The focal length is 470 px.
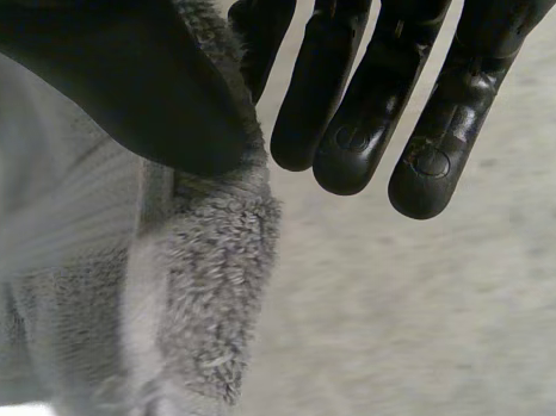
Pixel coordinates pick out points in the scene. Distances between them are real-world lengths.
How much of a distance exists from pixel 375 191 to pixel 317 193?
0.223 feet

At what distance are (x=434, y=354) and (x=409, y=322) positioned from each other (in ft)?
0.157

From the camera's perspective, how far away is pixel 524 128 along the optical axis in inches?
21.57

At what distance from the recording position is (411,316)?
0.555 metres

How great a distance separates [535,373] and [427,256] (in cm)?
18.4

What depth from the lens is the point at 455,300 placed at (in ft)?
1.803

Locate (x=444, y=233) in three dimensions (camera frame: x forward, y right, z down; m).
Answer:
(0.550, 0.195, 0.029)

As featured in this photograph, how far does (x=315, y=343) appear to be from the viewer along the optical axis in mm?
561

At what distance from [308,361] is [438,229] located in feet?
0.720

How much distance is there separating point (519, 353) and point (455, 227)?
165 mm

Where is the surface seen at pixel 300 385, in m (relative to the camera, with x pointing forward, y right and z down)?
(0.561, 0.026, 0.212)

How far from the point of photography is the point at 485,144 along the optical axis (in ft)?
1.801

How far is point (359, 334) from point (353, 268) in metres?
0.079

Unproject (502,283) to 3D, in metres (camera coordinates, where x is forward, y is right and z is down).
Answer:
(0.547, 0.262, 0.088)

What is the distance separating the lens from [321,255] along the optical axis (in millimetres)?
560

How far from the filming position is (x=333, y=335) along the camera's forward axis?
562mm

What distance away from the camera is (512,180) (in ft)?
1.802

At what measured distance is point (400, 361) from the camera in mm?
558
